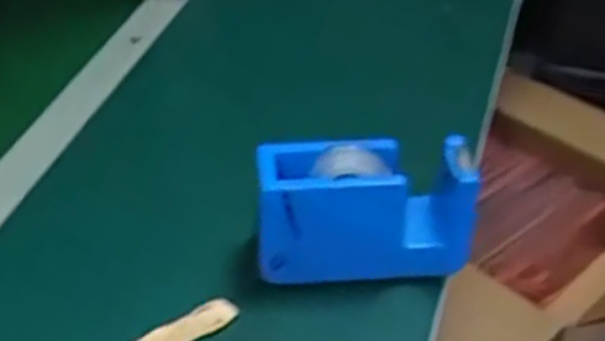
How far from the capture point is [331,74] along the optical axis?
1.642m

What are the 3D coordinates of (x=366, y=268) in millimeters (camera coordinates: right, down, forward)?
(39, 61, 536)

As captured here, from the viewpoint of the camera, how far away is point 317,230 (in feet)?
1.684

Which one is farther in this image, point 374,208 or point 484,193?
point 484,193

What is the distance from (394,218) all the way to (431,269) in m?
0.049

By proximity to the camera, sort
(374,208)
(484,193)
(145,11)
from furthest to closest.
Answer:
(484,193) > (145,11) > (374,208)

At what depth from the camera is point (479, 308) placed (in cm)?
115.9

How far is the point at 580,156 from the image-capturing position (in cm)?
149.4

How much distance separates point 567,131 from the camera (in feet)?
5.030

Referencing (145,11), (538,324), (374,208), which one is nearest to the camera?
(374,208)

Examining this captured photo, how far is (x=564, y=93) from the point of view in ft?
5.370

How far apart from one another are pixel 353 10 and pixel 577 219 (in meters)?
0.496

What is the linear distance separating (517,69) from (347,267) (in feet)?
3.987

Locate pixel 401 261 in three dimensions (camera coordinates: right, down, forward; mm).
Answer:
(61, 57, 536)

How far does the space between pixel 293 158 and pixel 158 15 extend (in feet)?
1.151

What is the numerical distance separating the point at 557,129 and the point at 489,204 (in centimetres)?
20.6

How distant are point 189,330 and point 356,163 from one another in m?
0.141

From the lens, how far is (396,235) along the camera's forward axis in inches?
20.68

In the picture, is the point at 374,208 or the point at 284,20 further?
the point at 284,20

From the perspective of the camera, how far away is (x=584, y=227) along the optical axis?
1.401m

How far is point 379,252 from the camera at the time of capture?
53.0cm

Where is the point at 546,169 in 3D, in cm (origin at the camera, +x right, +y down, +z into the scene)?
(40.9, -0.1, 148.9)

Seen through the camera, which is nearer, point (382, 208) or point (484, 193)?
point (382, 208)
